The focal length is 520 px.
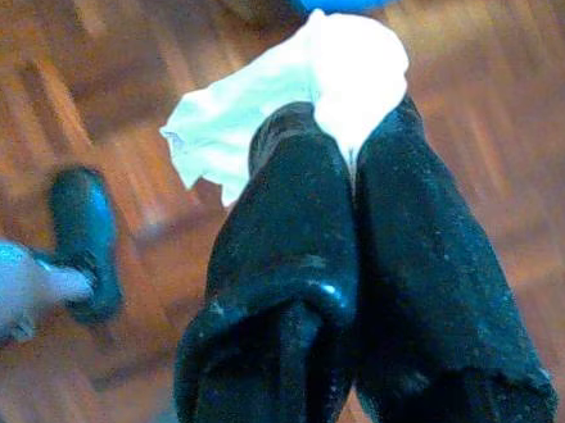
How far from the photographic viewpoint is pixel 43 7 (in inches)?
24.76

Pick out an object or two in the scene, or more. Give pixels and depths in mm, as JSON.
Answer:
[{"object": "crumpled white tissue", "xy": [295, 92], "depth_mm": 90}]

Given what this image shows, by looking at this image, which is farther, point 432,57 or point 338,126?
point 432,57

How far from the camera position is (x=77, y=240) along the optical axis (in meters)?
0.627

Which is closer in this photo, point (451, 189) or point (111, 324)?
point (451, 189)

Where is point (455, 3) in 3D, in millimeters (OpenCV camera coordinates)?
(215, -261, 613)

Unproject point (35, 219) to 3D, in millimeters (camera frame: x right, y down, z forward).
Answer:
(-304, 9, 655)

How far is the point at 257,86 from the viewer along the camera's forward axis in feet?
0.315

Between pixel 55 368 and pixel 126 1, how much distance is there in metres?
0.468

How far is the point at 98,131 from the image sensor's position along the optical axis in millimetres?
642

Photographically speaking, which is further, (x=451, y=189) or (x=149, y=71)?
(x=149, y=71)

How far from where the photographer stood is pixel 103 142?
64.3cm

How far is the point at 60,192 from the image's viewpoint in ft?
2.094

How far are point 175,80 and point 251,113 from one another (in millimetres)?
569

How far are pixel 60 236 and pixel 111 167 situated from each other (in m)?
0.100

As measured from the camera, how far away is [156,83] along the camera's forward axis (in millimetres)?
634

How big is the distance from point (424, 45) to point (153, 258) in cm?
43.1

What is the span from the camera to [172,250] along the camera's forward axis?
65.9 cm
